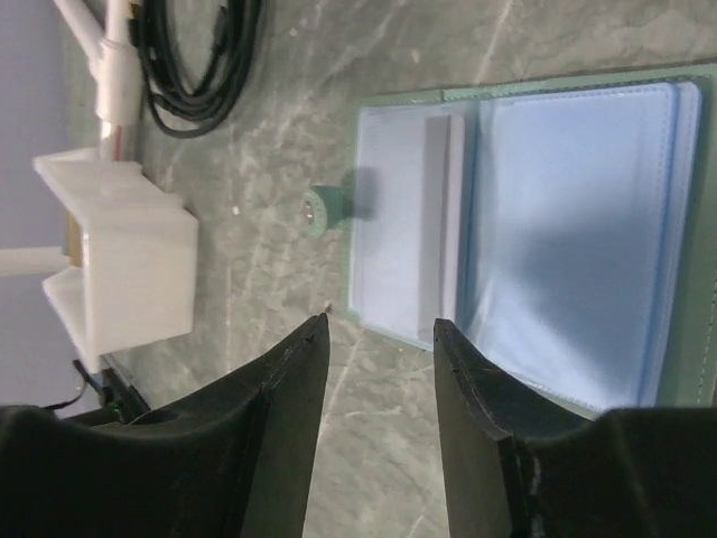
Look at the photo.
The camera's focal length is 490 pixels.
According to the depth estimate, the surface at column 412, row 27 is 19.3cm from the camera.
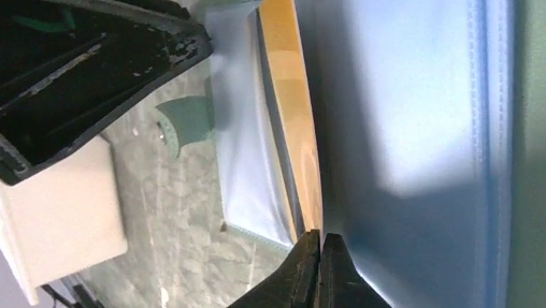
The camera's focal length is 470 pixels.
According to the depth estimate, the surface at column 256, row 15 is 15.6cm from the camera.
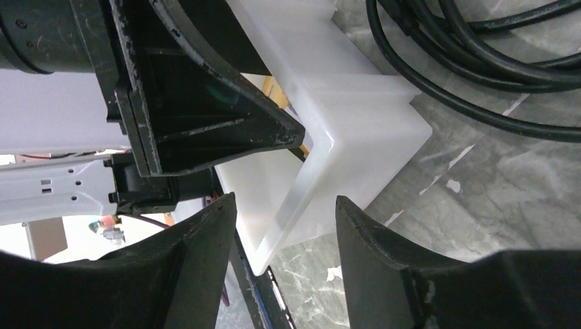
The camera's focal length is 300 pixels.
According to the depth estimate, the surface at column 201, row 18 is 19.1cm from the camera.
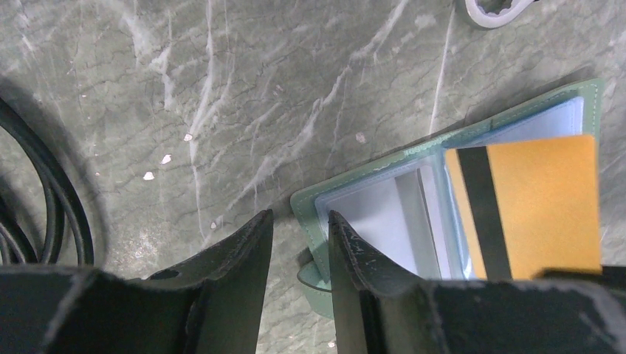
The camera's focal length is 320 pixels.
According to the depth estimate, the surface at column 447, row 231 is 17.0cm from the camera.
